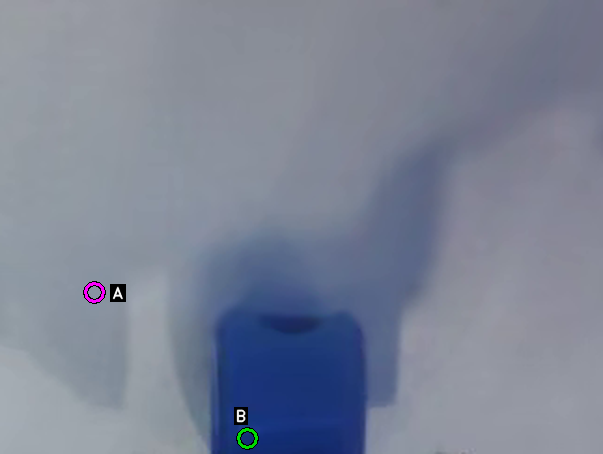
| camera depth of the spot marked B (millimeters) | 107 |
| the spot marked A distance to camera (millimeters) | 133 |
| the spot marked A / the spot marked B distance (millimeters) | 39 |
